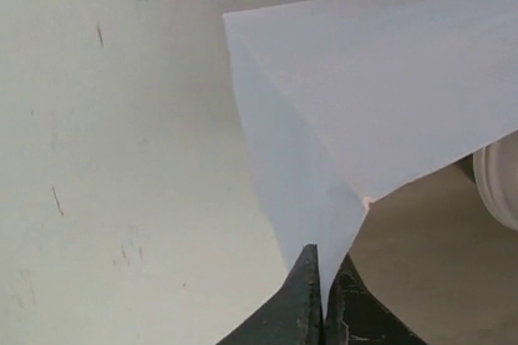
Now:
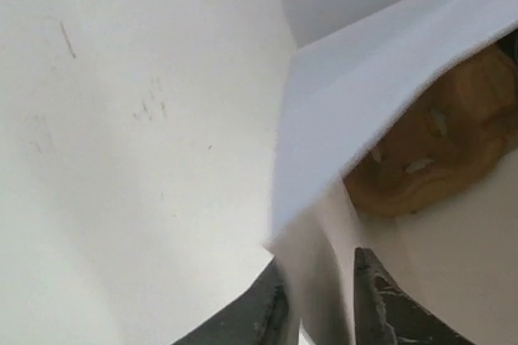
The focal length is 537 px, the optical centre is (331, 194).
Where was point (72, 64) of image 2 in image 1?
[60, 220]
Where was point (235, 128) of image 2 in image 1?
[208, 264]
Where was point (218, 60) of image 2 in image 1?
[191, 204]
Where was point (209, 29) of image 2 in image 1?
[183, 179]
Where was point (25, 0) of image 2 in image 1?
[23, 170]
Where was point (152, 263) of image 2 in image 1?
out of view
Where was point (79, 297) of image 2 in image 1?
out of view
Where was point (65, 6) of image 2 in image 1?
[57, 172]
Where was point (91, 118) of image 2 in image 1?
[73, 268]
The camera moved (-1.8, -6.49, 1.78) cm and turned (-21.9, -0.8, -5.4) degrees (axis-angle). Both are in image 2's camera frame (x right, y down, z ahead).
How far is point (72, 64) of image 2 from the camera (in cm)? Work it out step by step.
In image 1: (60, 220)
Lens distortion: small
Without the rotation = (60, 220) rotated by (21.9, 0.8, 5.4) degrees = (61, -19)
Shift in y = -19 − 64 = -83 px
Pixels from centre = -19 − 194 = -213 px
Depth = (focal length × move down − pixels from centre × move ahead) / shift = (537 × (-6.49) − (-213) × 1.78) / (-83) = (-3485.13 − (-379.14)) / (-83) = -3105.99 / (-83) = 37.4 cm
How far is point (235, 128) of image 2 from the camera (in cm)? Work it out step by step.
In image 1: (208, 264)
Lens distortion: small
Without the rotation = (208, 264) rotated by (21.9, 0.8, 5.4) degrees = (216, 44)
Shift in y = 44 − 128 = -84 px
Pixels from centre = 44 − 194 = -150 px
Depth = (focal length × move down − pixels from centre × move ahead) / shift = (537 × (-6.49) − (-150) × 1.78) / (-84) = (-3485.13 − (-267)) / (-84) = -3218.13 / (-84) = 38.3 cm
